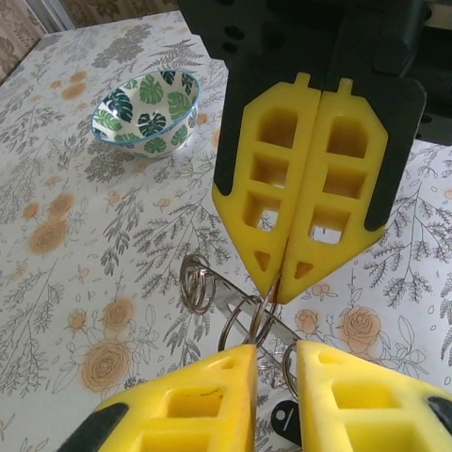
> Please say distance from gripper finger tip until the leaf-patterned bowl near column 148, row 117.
413 millimetres
